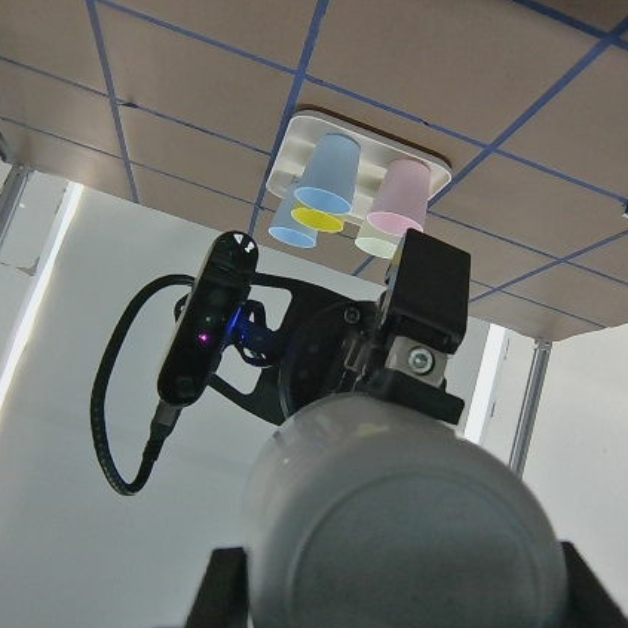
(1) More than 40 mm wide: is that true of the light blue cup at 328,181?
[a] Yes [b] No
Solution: [a]
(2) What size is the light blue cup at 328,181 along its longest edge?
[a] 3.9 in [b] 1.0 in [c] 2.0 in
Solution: [a]
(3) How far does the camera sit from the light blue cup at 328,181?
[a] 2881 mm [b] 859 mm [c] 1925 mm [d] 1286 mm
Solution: [b]
